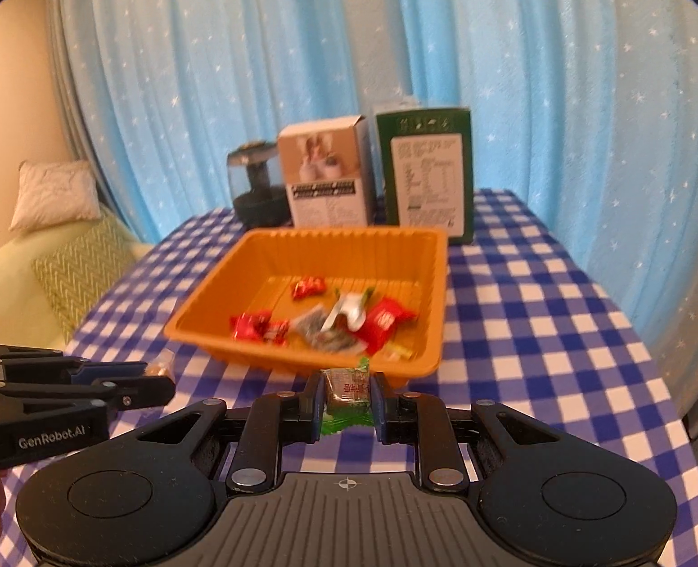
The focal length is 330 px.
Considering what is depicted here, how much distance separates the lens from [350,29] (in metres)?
0.548

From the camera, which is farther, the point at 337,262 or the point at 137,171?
the point at 137,171

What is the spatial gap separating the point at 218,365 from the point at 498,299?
1.089 ft

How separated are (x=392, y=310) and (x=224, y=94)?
2.762 feet

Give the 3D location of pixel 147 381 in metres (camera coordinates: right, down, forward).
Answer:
(-0.111, 0.053, 0.156)

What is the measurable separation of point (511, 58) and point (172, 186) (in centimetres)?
116.6

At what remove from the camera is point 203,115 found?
2.860 ft

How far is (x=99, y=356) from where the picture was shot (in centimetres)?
38.4

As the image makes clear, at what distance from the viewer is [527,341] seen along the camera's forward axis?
0.312m

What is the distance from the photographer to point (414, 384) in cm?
29.7

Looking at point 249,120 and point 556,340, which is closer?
point 556,340

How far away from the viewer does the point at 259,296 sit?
441mm

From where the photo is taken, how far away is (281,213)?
632 mm

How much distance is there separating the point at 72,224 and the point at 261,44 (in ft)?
3.369

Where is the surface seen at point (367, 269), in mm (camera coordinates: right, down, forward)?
(24, -18, 428)

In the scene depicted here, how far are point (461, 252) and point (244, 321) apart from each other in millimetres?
310

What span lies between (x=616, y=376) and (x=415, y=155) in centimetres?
35.7

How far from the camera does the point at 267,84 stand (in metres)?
0.748

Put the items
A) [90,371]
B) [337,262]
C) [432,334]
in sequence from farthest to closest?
[337,262], [432,334], [90,371]

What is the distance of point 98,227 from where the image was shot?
41.91 inches

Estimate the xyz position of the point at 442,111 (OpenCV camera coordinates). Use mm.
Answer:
(119, -222, 380)

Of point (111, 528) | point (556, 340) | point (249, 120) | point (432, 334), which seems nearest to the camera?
point (111, 528)

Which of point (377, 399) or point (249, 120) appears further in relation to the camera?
point (249, 120)
